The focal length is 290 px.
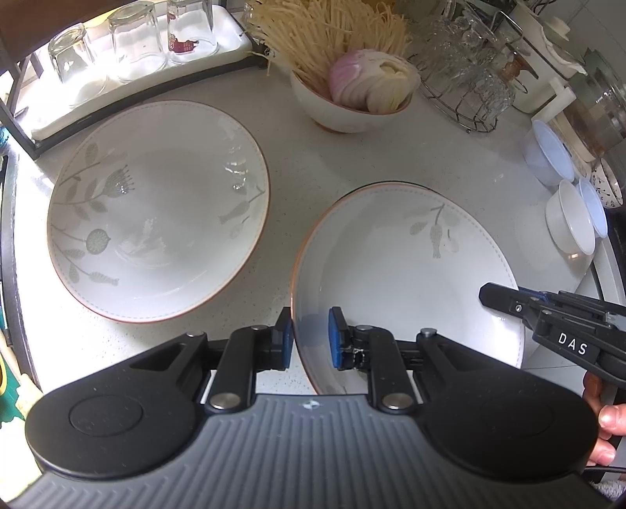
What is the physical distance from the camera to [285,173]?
254 millimetres

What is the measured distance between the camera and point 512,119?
40.3 centimetres

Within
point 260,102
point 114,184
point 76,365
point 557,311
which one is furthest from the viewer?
point 260,102

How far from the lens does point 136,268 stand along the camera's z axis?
0.197 m

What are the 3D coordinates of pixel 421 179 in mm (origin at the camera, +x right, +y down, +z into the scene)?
(114, -70, 290)

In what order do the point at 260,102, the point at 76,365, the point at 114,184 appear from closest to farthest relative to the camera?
1. the point at 76,365
2. the point at 114,184
3. the point at 260,102

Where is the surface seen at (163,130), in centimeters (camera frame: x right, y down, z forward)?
(-13.0, -10.0, 21.7)

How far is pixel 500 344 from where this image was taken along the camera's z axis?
183 millimetres

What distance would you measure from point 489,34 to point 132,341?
0.476 meters

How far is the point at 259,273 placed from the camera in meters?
0.221

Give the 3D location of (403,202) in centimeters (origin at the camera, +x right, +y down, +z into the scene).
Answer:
(6.5, -3.1, 20.3)

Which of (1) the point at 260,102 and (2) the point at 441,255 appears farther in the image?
(1) the point at 260,102

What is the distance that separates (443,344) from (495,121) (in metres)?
0.440

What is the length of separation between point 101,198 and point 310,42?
21.6 centimetres

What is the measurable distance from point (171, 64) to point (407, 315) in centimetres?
34.2

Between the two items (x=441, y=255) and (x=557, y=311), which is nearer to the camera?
(x=557, y=311)

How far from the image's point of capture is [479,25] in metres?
0.228

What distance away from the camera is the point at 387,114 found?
0.220 m

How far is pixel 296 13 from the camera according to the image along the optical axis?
0.587 ft

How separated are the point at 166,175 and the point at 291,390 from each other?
20.1 cm

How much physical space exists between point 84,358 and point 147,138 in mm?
192

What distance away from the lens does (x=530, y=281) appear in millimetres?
290

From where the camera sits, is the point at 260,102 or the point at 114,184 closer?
the point at 114,184
